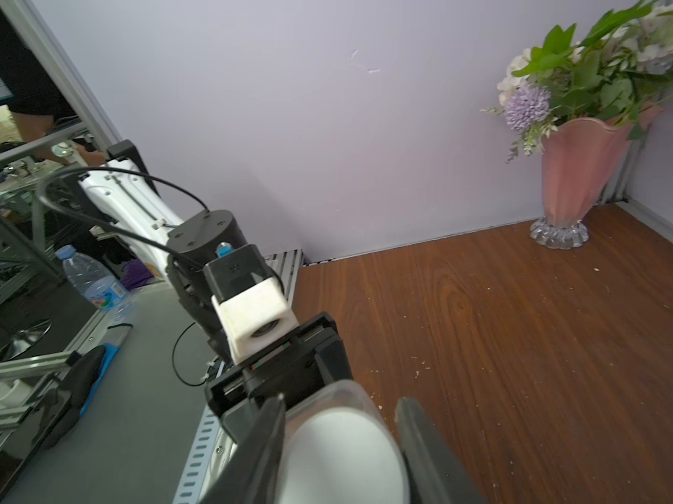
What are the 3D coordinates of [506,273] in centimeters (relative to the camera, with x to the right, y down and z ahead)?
(31.6, 3.7, 53.7)

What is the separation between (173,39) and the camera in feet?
1.576

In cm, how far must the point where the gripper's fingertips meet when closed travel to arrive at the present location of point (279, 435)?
2.1

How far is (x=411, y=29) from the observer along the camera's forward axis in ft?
1.524

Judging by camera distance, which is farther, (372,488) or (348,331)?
(348,331)

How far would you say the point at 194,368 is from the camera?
0.541 meters

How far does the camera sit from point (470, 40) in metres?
0.472

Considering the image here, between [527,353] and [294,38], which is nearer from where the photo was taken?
[527,353]

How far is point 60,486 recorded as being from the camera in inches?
17.11

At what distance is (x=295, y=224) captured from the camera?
671 millimetres

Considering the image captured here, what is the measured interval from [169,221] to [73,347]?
2.073ft

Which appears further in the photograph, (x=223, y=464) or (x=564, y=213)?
(x=564, y=213)

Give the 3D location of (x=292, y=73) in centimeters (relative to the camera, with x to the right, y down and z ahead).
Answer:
(-7.8, -29.6, 50.2)

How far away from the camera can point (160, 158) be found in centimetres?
59.4

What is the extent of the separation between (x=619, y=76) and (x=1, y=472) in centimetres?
110.6

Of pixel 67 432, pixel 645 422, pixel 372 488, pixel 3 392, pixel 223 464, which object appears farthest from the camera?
pixel 3 392

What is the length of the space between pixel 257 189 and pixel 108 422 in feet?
1.633

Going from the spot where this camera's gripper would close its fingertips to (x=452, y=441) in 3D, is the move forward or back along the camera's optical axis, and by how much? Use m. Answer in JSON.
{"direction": "forward", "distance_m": 0.266}

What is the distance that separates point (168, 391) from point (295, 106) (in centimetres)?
55.2

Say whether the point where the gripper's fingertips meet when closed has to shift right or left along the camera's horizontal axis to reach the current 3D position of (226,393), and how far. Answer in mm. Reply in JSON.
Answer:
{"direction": "left", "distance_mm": 71}

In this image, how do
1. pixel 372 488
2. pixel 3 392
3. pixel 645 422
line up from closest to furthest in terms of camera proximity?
1. pixel 372 488
2. pixel 645 422
3. pixel 3 392

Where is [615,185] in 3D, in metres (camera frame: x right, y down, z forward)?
(0.567, -0.127, 0.592)

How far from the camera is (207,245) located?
23.8cm

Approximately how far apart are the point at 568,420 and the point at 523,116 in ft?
1.287

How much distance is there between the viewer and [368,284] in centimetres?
60.0

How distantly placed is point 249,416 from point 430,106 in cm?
54.2

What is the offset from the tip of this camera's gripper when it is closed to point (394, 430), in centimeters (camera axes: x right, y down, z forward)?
(8.0, 17.5, 29.1)
